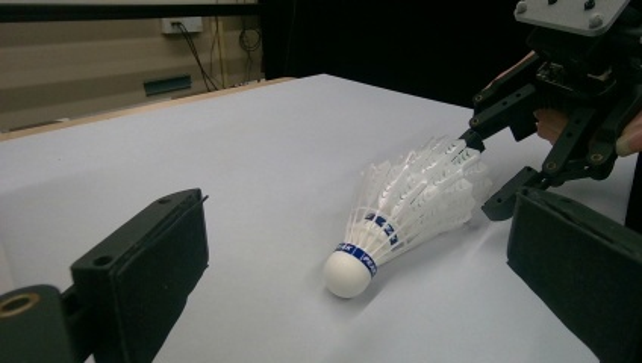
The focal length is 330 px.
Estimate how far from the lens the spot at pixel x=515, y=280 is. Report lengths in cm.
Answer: 19.8 cm
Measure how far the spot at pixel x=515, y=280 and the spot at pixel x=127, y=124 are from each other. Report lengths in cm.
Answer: 43.0 cm
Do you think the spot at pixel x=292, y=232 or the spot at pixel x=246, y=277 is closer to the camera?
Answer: the spot at pixel x=246, y=277
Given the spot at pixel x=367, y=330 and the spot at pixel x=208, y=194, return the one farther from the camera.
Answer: the spot at pixel x=208, y=194
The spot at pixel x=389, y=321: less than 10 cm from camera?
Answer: no
